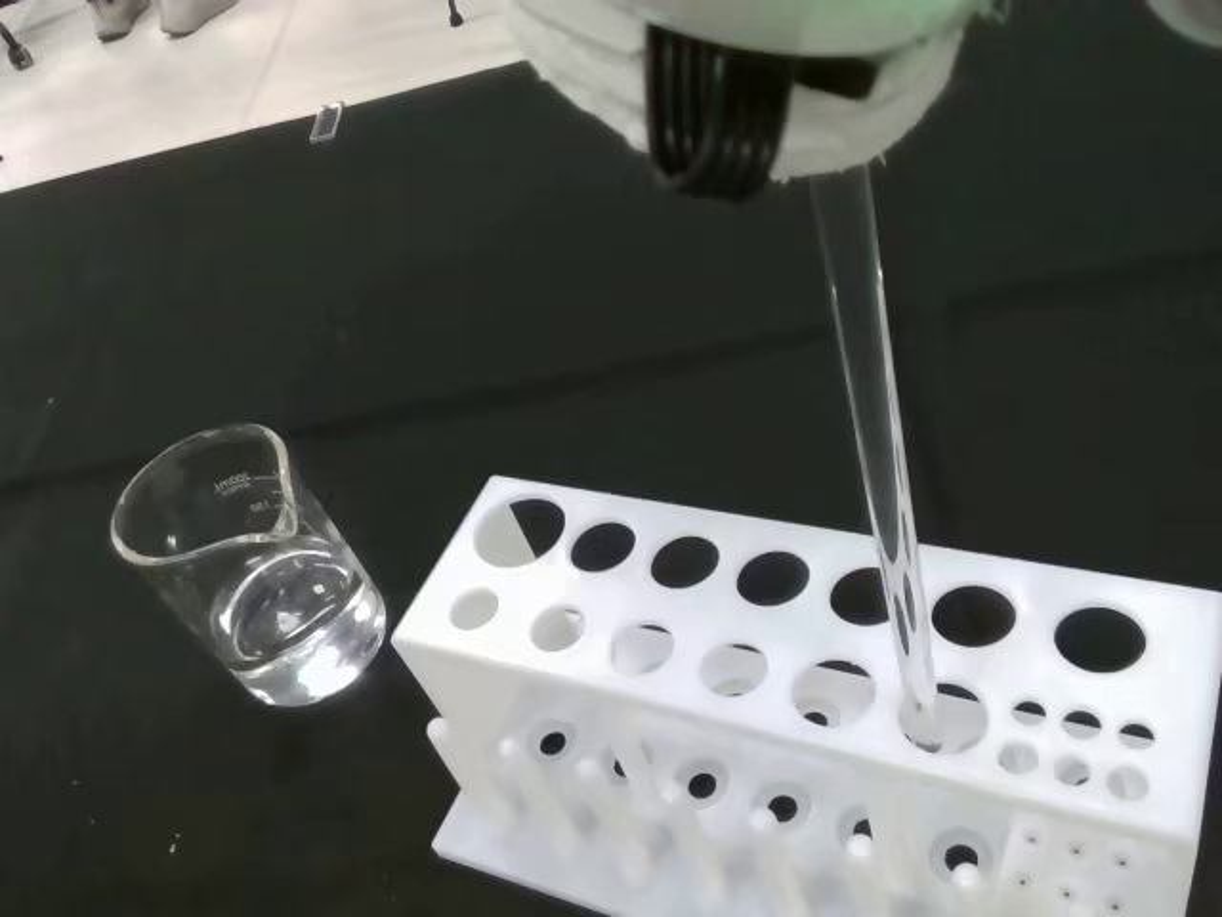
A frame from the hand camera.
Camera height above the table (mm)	360
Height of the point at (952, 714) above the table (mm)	83
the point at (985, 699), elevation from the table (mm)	89
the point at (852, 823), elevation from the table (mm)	0
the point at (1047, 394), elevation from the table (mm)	0
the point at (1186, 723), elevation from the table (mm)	88
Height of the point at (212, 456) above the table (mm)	84
